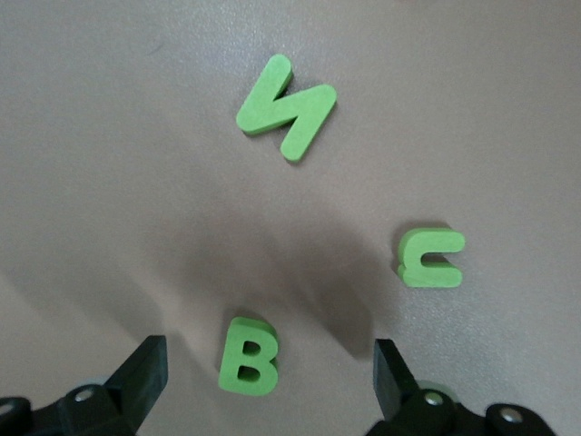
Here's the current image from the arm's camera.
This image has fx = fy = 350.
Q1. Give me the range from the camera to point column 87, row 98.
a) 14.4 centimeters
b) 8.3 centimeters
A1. a

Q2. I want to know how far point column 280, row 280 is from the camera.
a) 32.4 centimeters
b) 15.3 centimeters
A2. b

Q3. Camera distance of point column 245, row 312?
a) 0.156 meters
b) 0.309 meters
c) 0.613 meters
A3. a

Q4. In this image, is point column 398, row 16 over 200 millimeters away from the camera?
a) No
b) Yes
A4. a

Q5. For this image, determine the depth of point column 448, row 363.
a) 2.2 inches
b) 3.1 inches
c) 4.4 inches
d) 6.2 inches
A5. d

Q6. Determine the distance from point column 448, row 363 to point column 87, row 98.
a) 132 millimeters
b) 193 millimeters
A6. b

